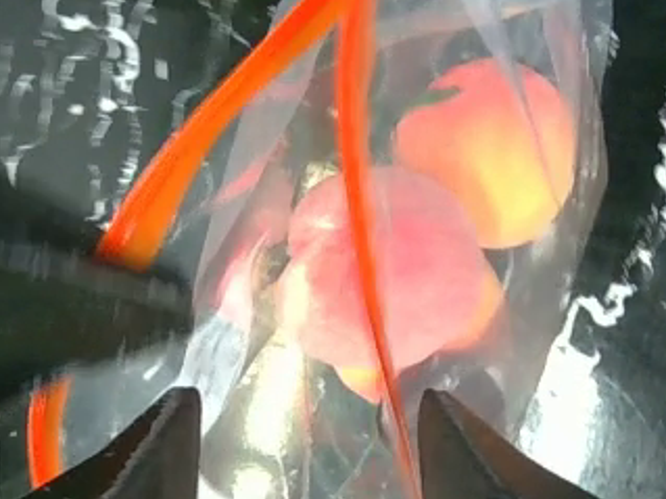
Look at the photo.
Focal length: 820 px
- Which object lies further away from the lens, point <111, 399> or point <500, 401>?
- Point <111, 399>
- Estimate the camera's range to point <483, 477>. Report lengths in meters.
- 0.100 m
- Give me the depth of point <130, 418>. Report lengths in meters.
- 0.470 m
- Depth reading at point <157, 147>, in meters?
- 0.452 m
